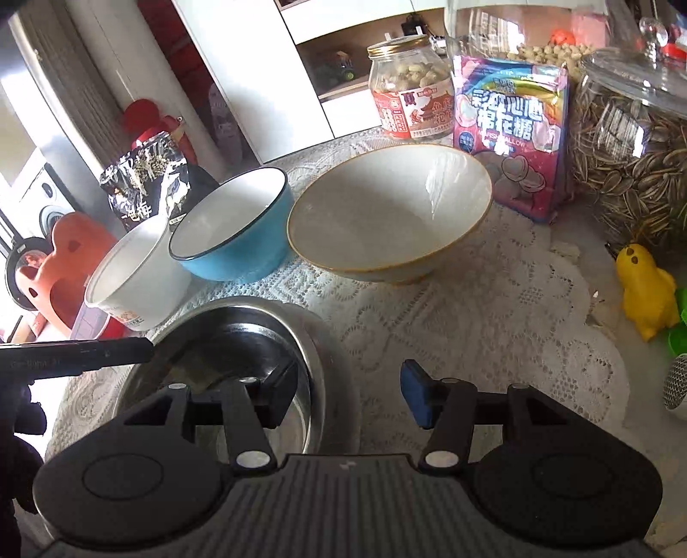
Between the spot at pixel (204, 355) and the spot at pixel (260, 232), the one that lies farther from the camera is the spot at pixel (260, 232).
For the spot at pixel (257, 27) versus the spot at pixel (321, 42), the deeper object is the spot at pixel (321, 42).
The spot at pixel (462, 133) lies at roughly 0.28 metres from the camera.
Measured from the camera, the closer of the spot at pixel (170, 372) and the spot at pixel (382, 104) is the spot at pixel (170, 372).
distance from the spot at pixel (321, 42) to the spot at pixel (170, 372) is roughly 1.77 metres
